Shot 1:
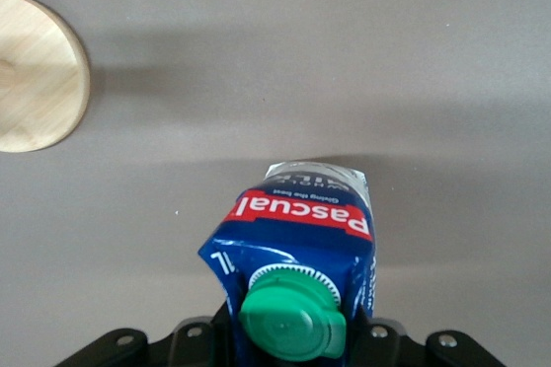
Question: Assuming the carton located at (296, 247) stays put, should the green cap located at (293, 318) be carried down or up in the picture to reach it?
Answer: up

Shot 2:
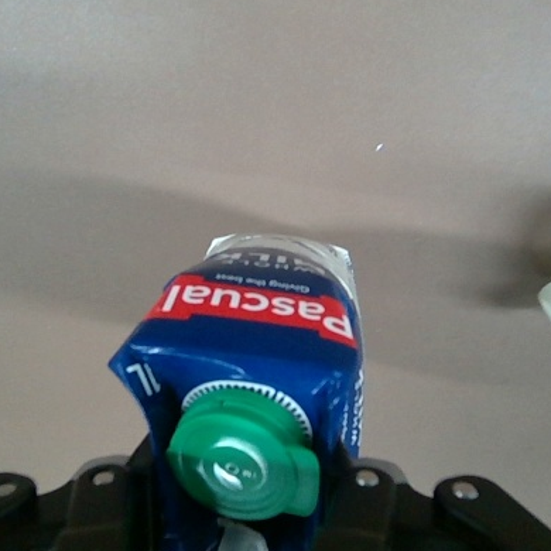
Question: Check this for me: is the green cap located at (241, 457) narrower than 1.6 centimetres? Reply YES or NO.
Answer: NO

